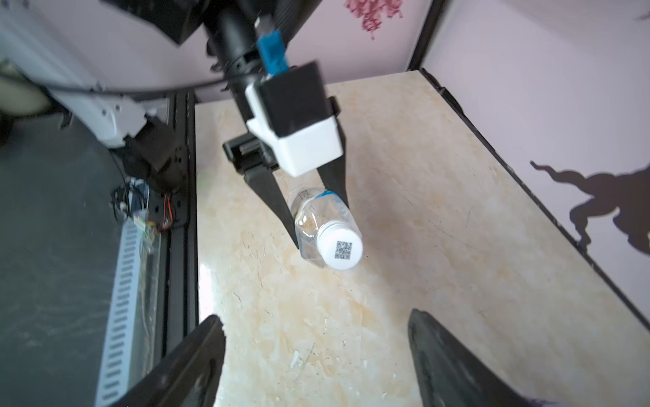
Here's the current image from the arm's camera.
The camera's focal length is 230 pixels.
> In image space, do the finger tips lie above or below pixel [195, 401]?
Above.
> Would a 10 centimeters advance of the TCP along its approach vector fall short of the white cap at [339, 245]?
No.
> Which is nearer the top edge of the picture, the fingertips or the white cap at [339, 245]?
The white cap at [339, 245].
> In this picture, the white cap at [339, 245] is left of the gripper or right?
Right.
